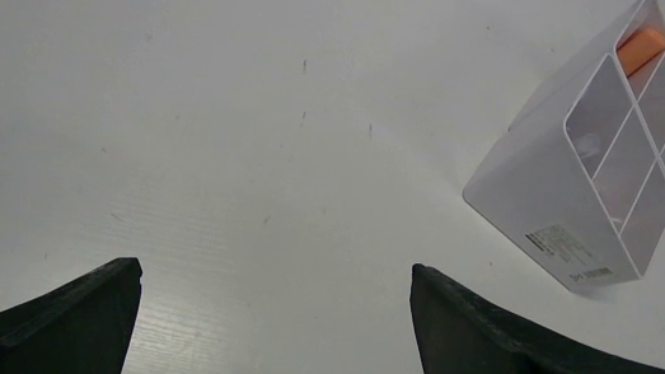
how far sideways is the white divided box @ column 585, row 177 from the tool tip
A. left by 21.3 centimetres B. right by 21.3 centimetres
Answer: B
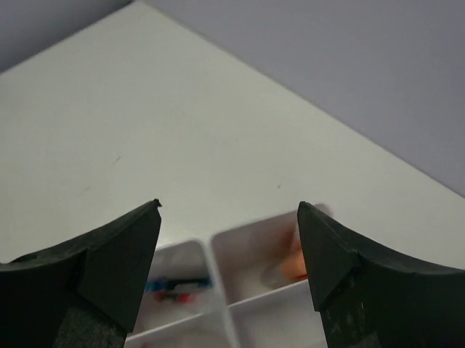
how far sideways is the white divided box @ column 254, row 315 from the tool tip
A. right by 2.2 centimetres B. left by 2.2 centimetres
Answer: A
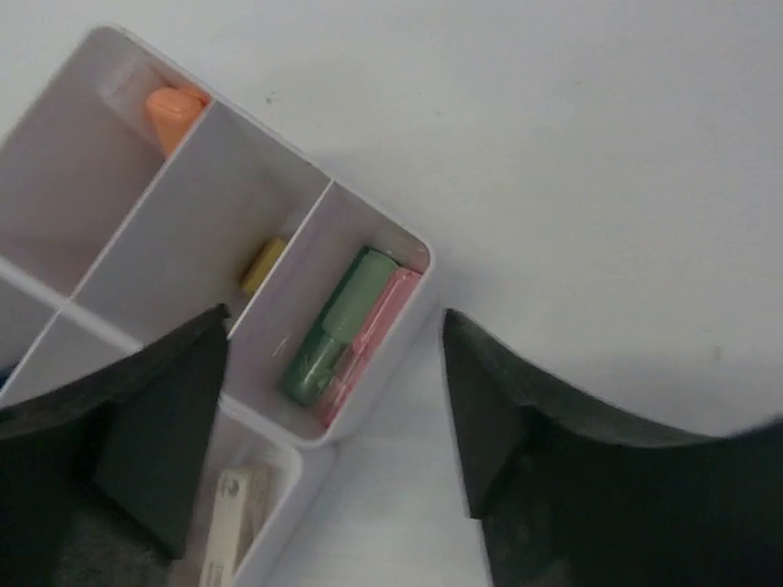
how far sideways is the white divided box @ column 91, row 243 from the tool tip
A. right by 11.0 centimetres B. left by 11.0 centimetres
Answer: B
